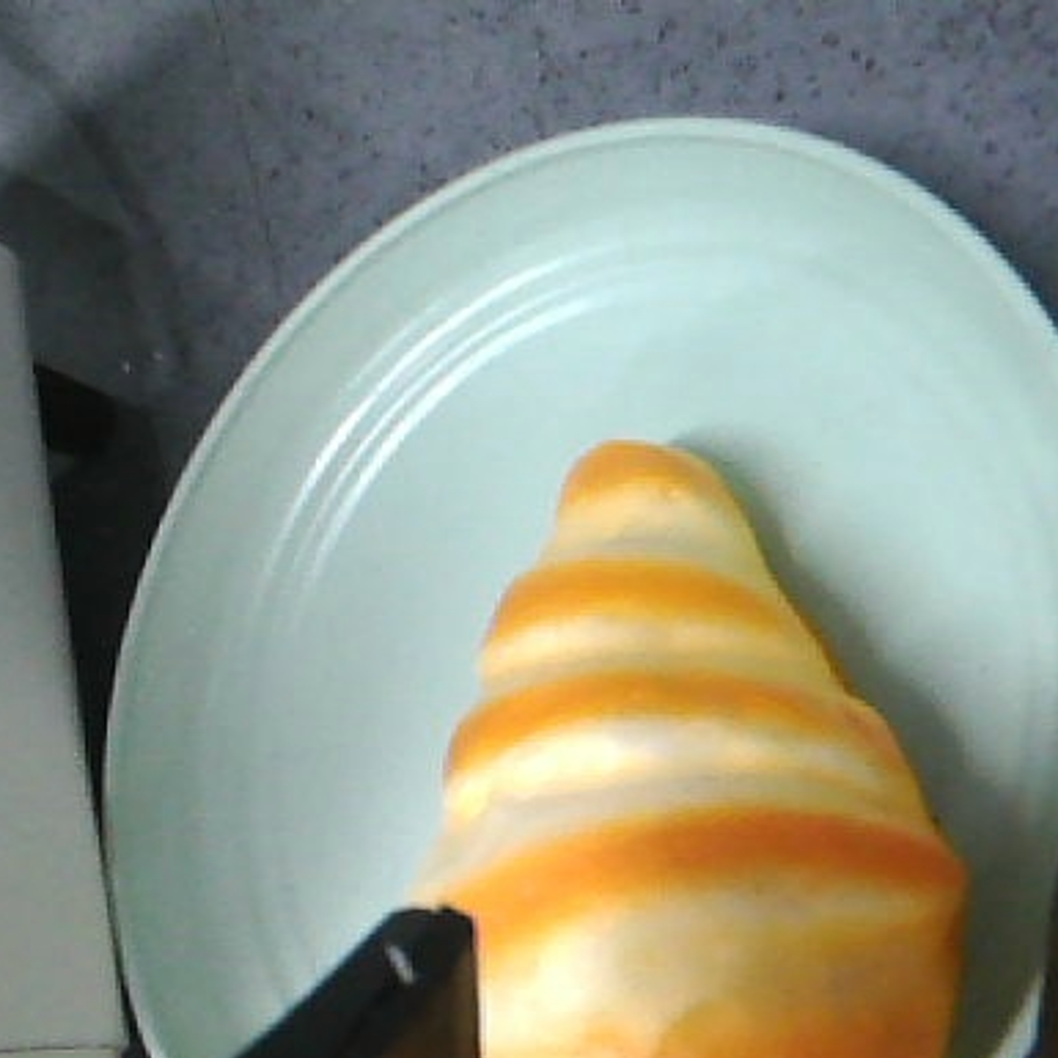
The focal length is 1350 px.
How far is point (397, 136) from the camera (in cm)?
30.7
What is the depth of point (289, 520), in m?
0.27
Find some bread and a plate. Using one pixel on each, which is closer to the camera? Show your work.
Bread: at (707, 878), depth: about 15.3 cm
Plate: at (729, 289), depth: about 23.9 cm
Compare the depths: 15.3 < 23.9
Answer: bread
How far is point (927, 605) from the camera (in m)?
0.21
